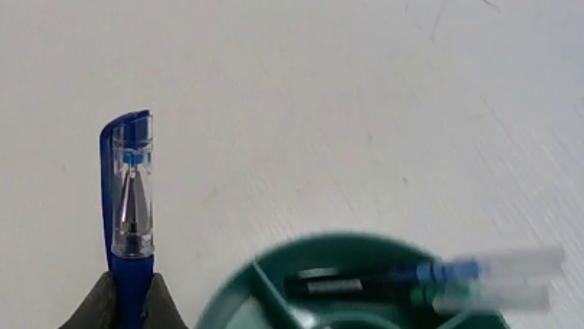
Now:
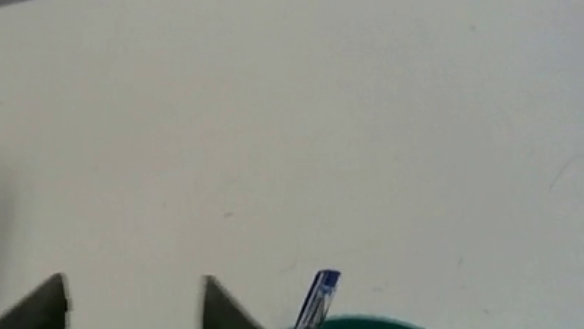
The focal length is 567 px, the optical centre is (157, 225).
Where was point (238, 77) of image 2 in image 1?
[97, 4]
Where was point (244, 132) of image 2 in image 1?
[122, 64]
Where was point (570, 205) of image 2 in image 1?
[454, 52]
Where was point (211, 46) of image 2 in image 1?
out of view
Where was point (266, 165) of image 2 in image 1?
[155, 94]
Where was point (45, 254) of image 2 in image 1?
out of view
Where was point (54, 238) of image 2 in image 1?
out of view
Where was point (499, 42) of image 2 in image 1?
out of view
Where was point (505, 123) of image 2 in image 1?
out of view
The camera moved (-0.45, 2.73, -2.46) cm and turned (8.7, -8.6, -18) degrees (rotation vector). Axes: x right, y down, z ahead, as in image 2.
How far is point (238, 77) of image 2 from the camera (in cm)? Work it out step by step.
Match in image 1: (97, 4)
Lens distortion: small
With the camera's turn undone = (97, 4) rotated by (-8.7, 8.6, 18) degrees = (237, 102)
Shift in y = 102 - 77 = 25 px
Pixels from centre = 102 - 225 = -123 px
Depth = (focal length * move down - pixels from centre * move ahead) / shift = (567 * 2.73 - (-123) * (-2.46)) / 25 = (1547.91 - 302.58) / 25 = 1245.33 / 25 = 49.8 cm
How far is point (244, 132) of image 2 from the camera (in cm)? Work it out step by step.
Match in image 1: (122, 64)
Lens distortion: small
With the camera's turn undone = (122, 64) rotated by (-8.7, 8.6, 18) degrees = (243, 162)
Shift in y = 162 - 132 = 30 px
Pixels from centre = 162 - 225 = -63 px
Depth = (focal length * move down - pixels from centre * move ahead) / shift = (567 * 2.73 - (-63) * (-2.46)) / 30 = (1547.91 - 154.98) / 30 = 1392.93 / 30 = 46.4 cm
